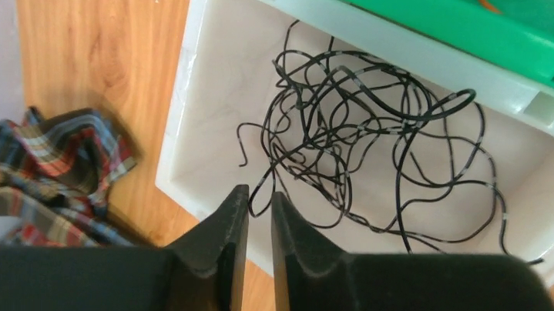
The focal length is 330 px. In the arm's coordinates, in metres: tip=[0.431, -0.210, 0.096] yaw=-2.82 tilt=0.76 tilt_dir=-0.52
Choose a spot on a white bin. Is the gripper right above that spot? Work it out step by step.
White bin: pixel (196, 182)
Going straight down, the gripper lands at: (322, 154)
Error right in the image ≈ -0.047 m
Error up in the image ≈ -0.008 m
Image right, in the arm's axes = (cos(yaw), sin(yaw)) = (cos(-2.82), sin(-2.82)) = (-0.949, -0.316)
Image up, in the arm's axes = (-sin(yaw), cos(yaw)) = (0.316, -0.949)
Move = error right × image right + error up × image up = -0.047 × (-0.949, -0.316) + (-0.008) × (0.316, -0.949) = (0.042, 0.022) m
Goal = tip + move = (0.431, -0.210) + (0.042, 0.022) = (0.473, -0.188) m
Distance to move = √(0.042² + 0.022²) = 0.047 m
Lined up (within 0.02 m)? 0.047 ≥ 0.02, so no
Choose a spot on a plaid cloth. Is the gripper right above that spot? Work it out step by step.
Plaid cloth: pixel (54, 160)
Going straight down, the gripper lands at: (322, 154)
Error right in the image ≈ -0.243 m
Error up in the image ≈ -0.041 m
Image right, in the arm's axes = (cos(yaw), sin(yaw)) = (cos(-2.82), sin(-2.82)) = (-0.949, -0.316)
Image up, in the arm's axes = (-sin(yaw), cos(yaw)) = (0.316, -0.949)
Move = error right × image right + error up × image up = -0.243 × (-0.949, -0.316) + (-0.041) × (0.316, -0.949) = (0.218, 0.116) m
Goal = tip + move = (0.431, -0.210) + (0.218, 0.116) = (0.649, -0.094) m
Distance to move = √(0.218² + 0.116²) = 0.247 m
Lined up (within 0.02 m)? 0.247 ≥ 0.02, so no
